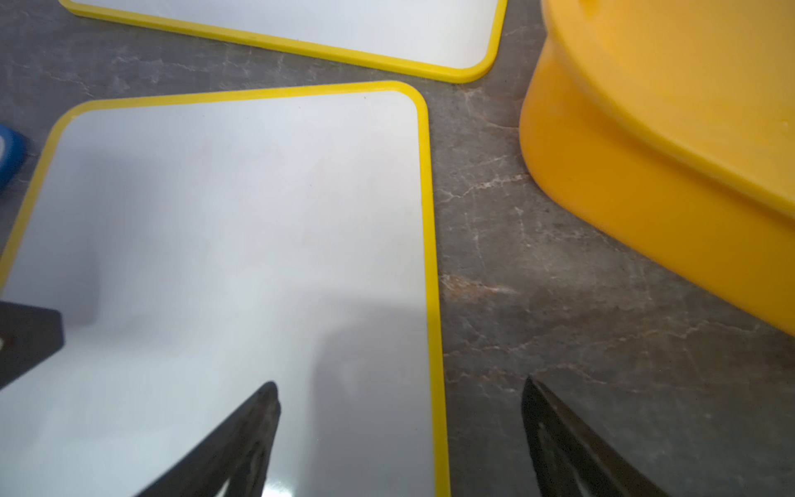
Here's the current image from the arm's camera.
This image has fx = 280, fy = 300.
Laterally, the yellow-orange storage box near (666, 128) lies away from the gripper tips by 6cm right.
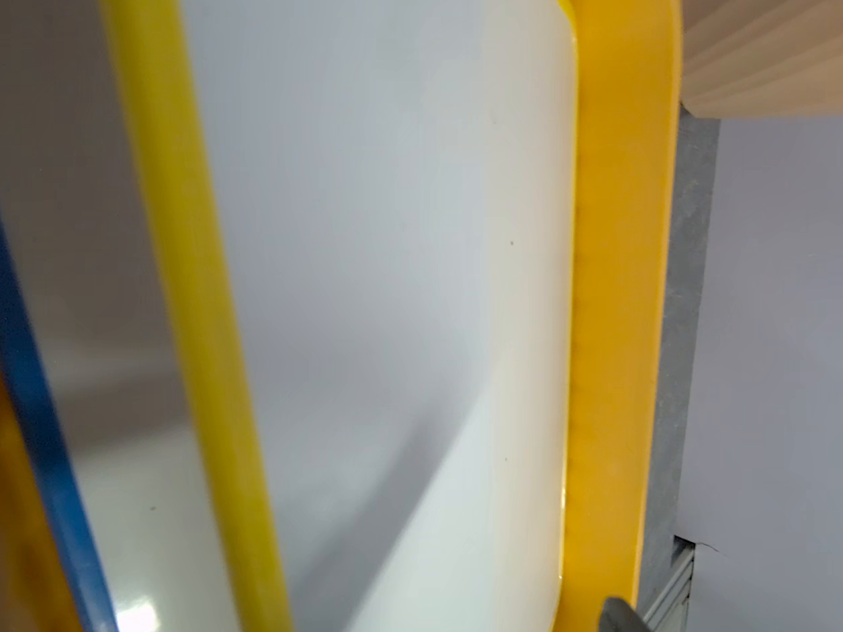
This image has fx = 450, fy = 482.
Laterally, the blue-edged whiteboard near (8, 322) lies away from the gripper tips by 11cm left.
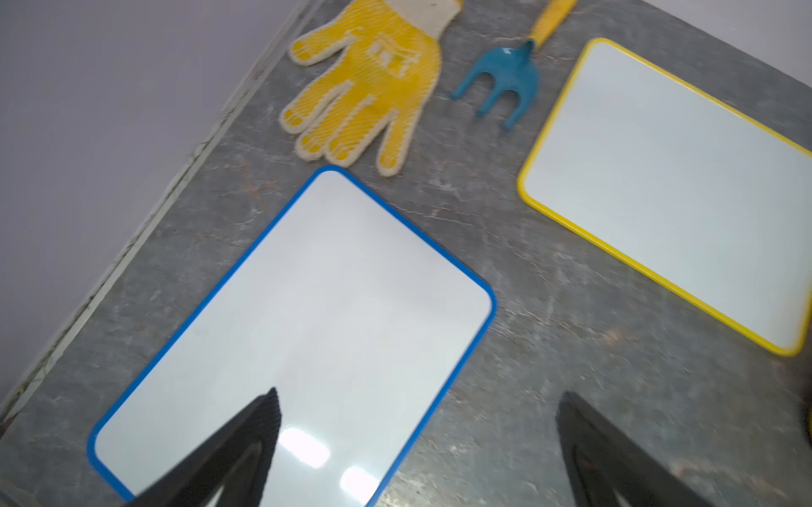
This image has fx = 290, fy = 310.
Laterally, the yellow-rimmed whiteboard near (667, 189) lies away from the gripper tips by 26cm right.
